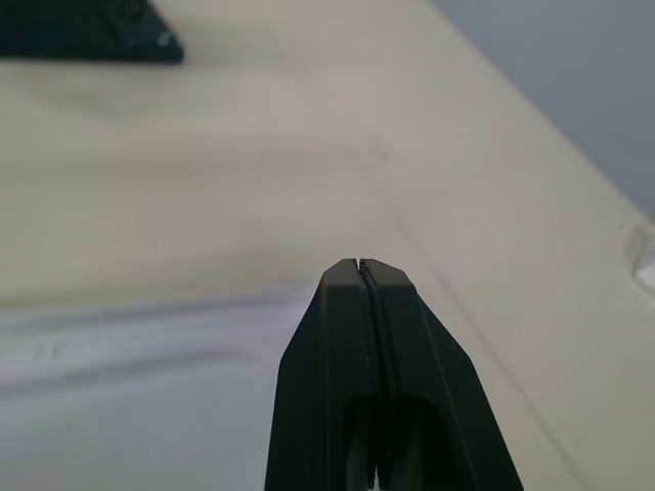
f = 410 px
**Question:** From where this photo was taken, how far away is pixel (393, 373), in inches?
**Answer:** 2.4

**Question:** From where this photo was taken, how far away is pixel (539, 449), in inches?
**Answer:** 8.4

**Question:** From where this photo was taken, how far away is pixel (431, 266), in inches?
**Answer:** 10.6

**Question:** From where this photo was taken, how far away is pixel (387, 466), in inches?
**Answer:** 2.5

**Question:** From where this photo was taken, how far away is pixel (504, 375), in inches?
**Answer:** 9.3

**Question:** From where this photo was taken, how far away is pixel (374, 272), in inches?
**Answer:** 3.3

